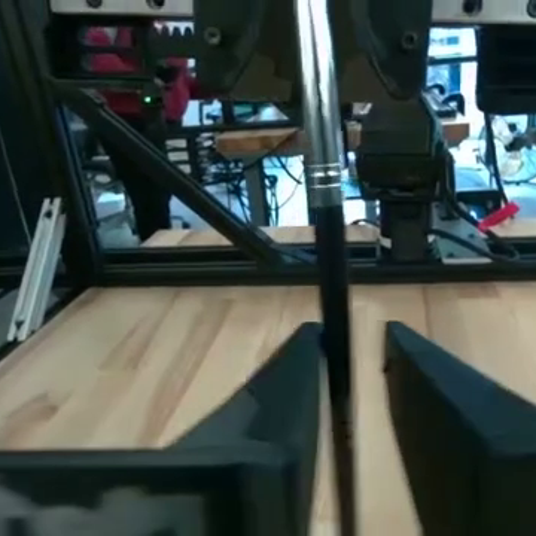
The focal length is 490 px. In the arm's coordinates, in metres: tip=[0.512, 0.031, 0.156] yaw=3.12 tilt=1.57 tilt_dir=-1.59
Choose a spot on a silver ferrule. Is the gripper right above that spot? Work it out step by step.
Silver ferrule: pixel (325, 157)
Where the gripper would land: (360, 345)
Gap right in the picture ≈ -0.004 m
Gap up in the picture ≈ -0.006 m (measured in the arm's xy plane; from this camera angle, the point appears above the landing spot)
Picture right, in the arm's axes = (cos(yaw), sin(yaw)) = (cos(3.12), sin(3.12)) = (-1.000, 0.022)
Picture up, in the arm's axes = (-sin(yaw), cos(yaw)) = (-0.022, -1.000)
Move = gap right × picture right + gap up × picture up = -0.004 × (-1.000, 0.022) + (-0.006) × (-0.022, -1.000) = (0.004, 0.006) m
New position = tip + move = (0.512, 0.031) + (0.004, 0.006) = (0.516, 0.037) m
Distance to move = √(0.004² + 0.006²) = 0.007 m
Lined up (within 0.02 m)? 0.007 < 0.02, so yes
